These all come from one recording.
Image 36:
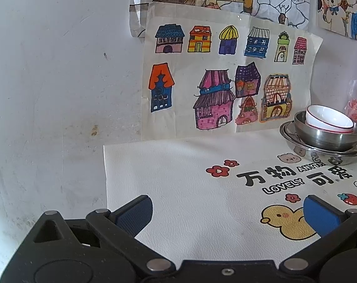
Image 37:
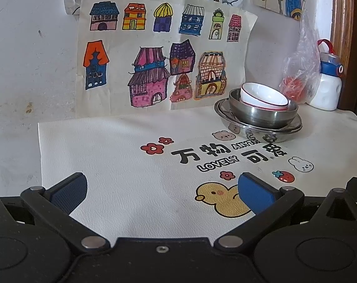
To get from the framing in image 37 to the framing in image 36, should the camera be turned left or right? Left.
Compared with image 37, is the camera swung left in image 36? Yes.
